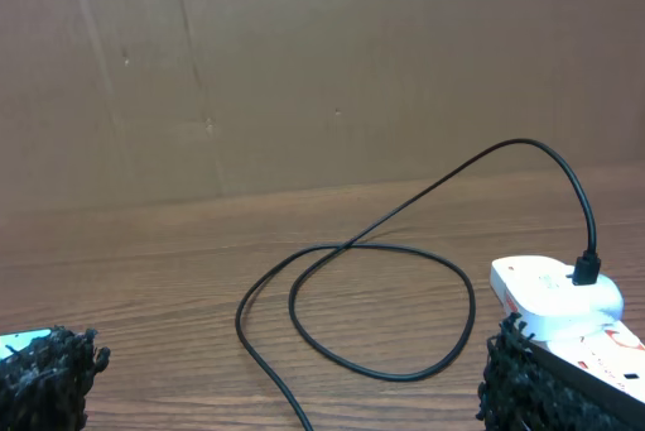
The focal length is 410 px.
Find the distance between the white adapter at pixel <564, 310> and the camera.
Answer: 27.7 centimeters
quick check: the white adapter at pixel <564, 310> left or right of the tool tip
Answer: right
